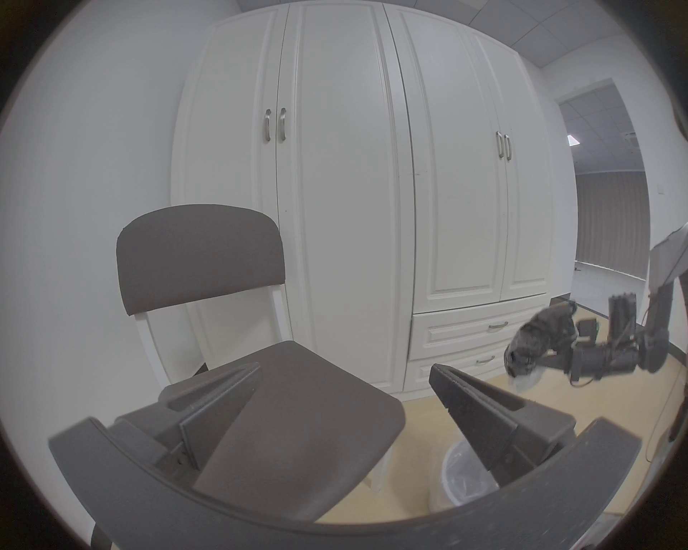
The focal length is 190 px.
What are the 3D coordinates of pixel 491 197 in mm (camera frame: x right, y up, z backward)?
(522, 278, -514)

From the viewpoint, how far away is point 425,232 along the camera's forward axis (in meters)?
0.535

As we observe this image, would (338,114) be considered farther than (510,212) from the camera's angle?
No

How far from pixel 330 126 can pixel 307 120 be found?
7.2cm

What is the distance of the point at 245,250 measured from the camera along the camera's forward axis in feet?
1.329

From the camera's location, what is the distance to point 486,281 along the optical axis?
23.04 inches

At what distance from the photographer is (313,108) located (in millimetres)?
428

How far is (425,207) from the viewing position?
516 millimetres

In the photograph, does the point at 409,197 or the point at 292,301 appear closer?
the point at 409,197

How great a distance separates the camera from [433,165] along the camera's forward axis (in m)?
0.486

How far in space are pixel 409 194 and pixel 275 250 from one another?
413mm

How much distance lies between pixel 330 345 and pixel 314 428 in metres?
0.378

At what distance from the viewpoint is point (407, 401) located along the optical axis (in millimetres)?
701

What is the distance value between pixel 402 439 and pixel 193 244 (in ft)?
2.894

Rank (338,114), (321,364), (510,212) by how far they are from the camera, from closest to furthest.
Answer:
(321,364), (338,114), (510,212)

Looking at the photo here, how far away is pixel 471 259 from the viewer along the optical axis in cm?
56.2

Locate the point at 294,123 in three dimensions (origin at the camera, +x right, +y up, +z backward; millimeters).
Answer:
(-144, 445, -437)

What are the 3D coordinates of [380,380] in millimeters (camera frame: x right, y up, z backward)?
(144, -406, -657)

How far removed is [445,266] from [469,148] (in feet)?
1.376

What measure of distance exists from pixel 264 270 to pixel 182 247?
19.8cm

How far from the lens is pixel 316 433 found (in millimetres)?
221

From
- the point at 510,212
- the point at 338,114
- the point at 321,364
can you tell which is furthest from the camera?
the point at 510,212
